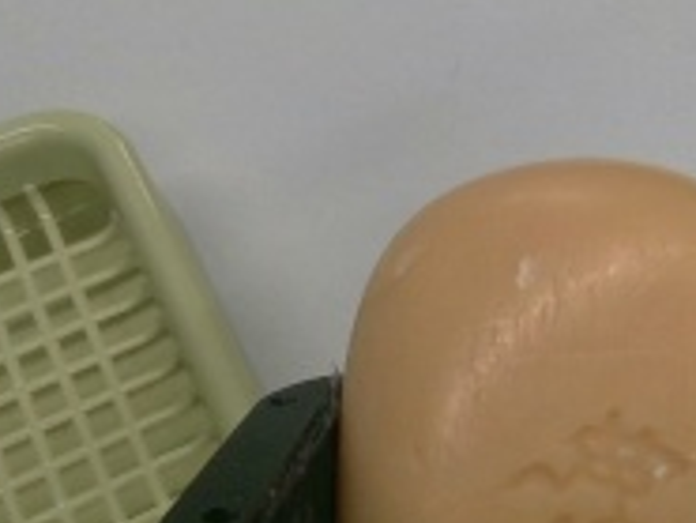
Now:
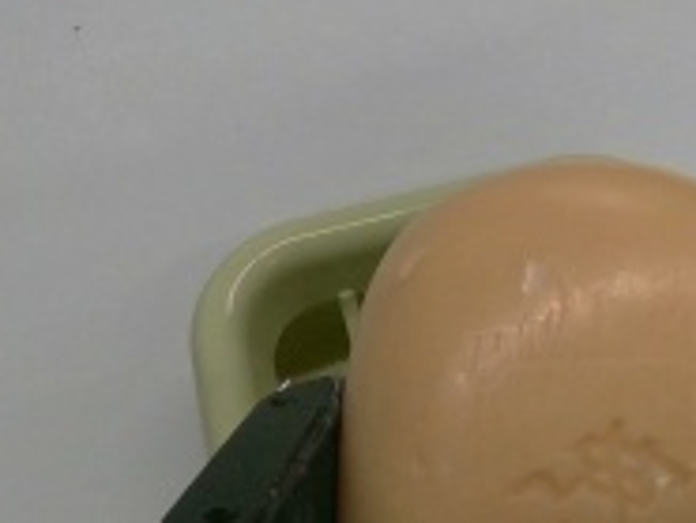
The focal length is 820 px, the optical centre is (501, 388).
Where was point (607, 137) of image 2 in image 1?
[131, 114]
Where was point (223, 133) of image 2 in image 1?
out of view
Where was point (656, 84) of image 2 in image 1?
[173, 67]
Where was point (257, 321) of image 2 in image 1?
out of view
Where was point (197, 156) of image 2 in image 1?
out of view
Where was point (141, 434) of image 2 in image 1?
out of view
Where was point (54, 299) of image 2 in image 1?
out of view
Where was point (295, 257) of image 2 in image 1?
out of view
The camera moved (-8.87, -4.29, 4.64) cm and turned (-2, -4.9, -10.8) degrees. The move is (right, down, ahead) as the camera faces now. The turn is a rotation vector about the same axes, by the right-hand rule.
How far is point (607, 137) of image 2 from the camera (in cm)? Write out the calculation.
Same point in image 1: (131, 114)
Lens distortion: small
Corrected for the turn = (131, 114) rotated by (2, 4.9, 10.8) degrees = (266, 34)
Parallax in x = 266 - 607 = -341 px
Pixels from centre = 266 - 501 = -235 px
Depth = (focal length · move right - pixels from centre · move ahead) / parallax = (820 · (-8.87) - (-235) · 4.64) / (-341) = (-7273.4 - (-1090.4)) / (-341) = -6183 / (-341) = 18.1 cm
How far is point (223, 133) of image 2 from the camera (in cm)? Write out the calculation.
Same point in image 1: out of view, so can't triangulate
Estimated depth ≈ 17.7 cm
